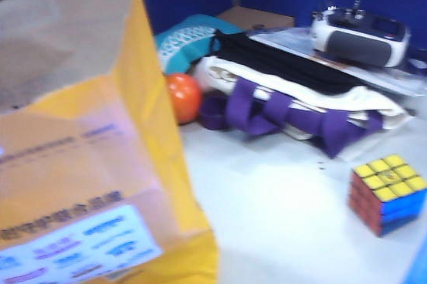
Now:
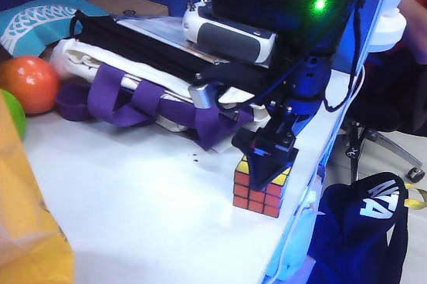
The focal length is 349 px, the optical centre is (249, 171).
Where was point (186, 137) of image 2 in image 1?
[312, 145]
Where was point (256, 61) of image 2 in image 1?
[386, 65]
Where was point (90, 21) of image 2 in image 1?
[227, 39]
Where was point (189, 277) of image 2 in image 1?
out of view
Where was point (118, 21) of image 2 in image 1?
[250, 37]
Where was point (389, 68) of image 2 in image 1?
out of view
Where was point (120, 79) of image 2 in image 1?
[252, 90]
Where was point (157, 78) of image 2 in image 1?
[287, 88]
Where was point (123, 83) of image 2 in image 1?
[255, 95]
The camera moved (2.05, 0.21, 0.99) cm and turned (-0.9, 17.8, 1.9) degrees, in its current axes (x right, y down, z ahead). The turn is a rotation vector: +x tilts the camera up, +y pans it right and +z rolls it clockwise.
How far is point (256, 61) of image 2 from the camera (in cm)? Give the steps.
In image 1: (386, 65)
Lens distortion: small
Corrected for the turn = (386, 65) rotated by (0.9, -17.8, -1.9) degrees = (268, 64)
Parallax in x = 268 - 256 = 12 px
Pixels from centre = 268 - 249 = 19 px
Depth = (focal length · move right - pixels from centre · move ahead) / parallax = (349 · 2.05 - 19 · 0.99) / 12 = (715.45 - 18.81) / 12 = 696.64 / 12 = 58.1 cm
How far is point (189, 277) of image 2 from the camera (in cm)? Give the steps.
In image 1: out of view, so can't triangulate
Depth ≈ 35.1 cm
